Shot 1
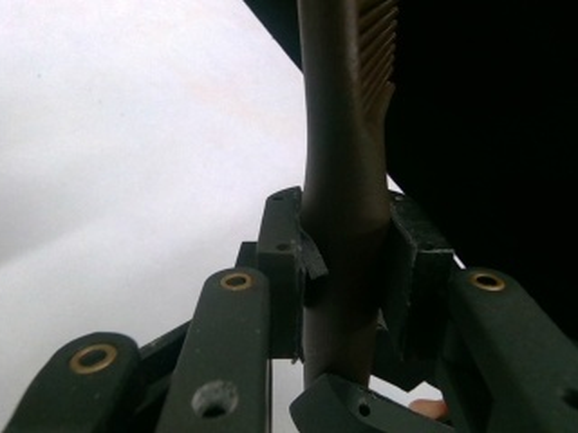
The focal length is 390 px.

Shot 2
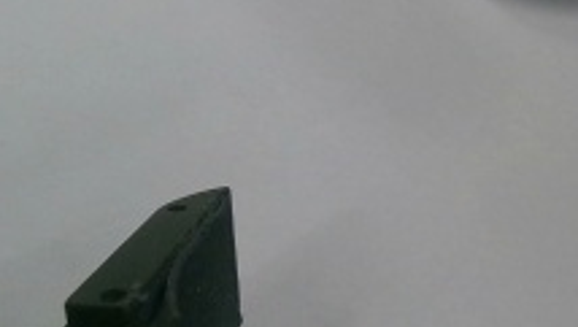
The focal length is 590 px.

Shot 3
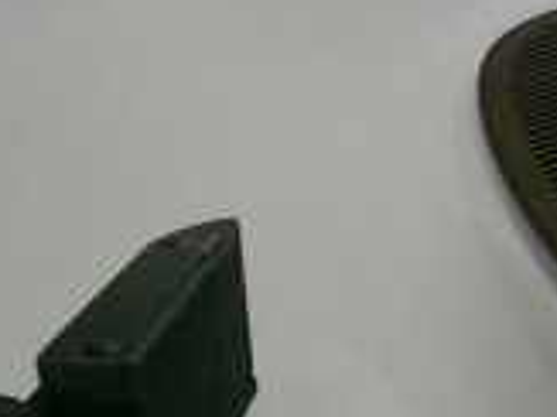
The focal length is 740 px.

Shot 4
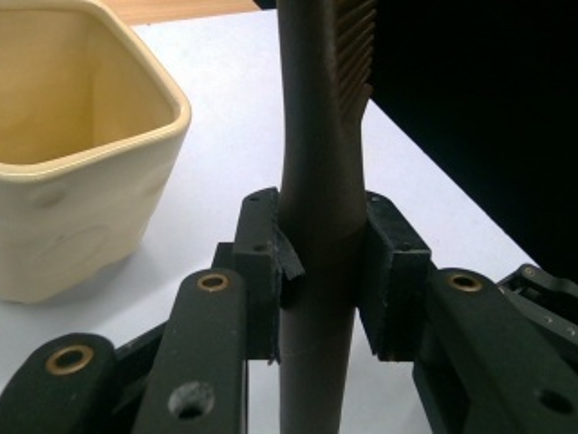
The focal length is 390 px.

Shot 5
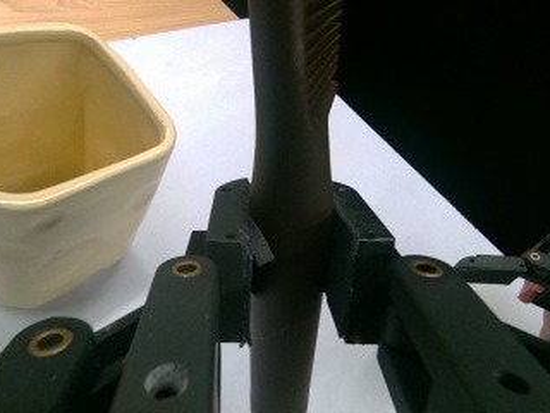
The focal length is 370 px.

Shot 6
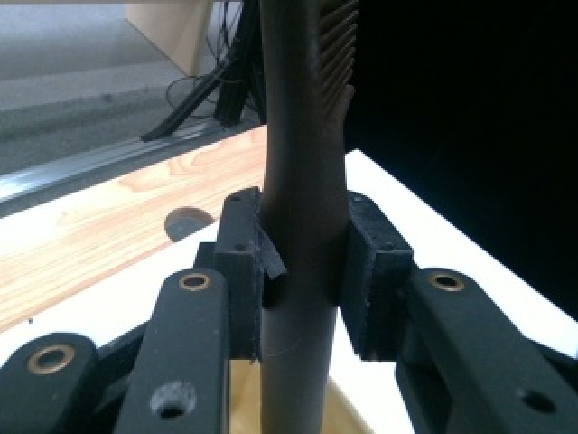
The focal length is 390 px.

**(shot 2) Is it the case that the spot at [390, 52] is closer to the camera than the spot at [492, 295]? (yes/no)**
No.

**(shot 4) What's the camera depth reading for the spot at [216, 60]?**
36.4 centimetres.

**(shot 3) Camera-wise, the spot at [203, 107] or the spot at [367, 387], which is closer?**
The spot at [367, 387].

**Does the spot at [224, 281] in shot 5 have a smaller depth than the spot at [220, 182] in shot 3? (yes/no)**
Yes.

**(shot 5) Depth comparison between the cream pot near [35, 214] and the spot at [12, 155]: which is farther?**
The spot at [12, 155].

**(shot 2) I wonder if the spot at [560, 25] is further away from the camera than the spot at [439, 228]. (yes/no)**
Yes.

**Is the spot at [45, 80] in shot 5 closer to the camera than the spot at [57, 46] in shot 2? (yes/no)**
Yes.

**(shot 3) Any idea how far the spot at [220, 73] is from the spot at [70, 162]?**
5.1 centimetres.

